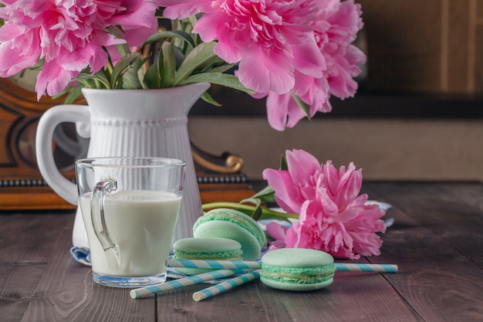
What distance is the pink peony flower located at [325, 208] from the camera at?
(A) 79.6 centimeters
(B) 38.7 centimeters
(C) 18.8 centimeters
A
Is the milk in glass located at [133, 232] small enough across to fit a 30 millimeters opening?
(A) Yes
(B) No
B
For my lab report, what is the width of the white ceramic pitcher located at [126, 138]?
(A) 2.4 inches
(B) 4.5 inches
B
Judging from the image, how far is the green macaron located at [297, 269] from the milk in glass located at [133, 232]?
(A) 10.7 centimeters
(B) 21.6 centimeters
A
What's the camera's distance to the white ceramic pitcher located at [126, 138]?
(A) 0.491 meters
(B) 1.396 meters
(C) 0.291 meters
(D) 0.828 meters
D
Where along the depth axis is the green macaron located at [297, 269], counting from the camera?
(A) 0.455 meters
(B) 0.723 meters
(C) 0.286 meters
B
